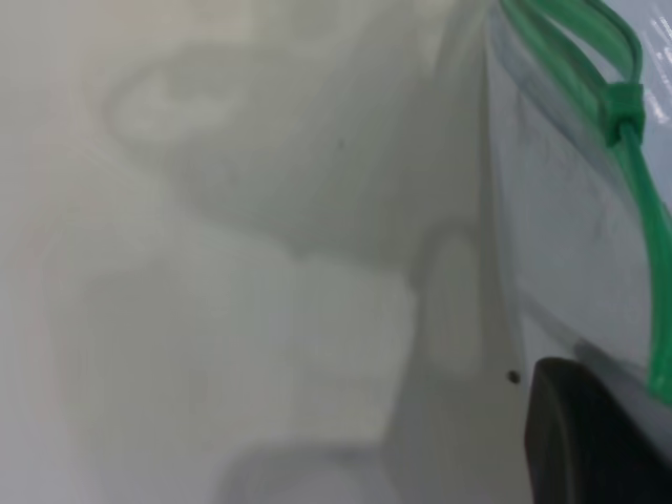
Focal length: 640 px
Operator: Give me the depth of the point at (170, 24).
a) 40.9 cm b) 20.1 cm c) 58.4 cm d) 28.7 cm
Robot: d) 28.7 cm
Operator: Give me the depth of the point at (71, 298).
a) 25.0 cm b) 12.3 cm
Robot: a) 25.0 cm
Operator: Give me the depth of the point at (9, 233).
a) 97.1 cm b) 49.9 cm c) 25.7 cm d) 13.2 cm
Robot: c) 25.7 cm
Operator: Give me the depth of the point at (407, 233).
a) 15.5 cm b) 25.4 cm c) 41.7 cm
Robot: b) 25.4 cm
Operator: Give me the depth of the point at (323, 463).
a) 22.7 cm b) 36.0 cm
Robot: a) 22.7 cm
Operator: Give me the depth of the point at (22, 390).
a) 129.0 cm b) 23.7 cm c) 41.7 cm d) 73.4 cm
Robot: b) 23.7 cm
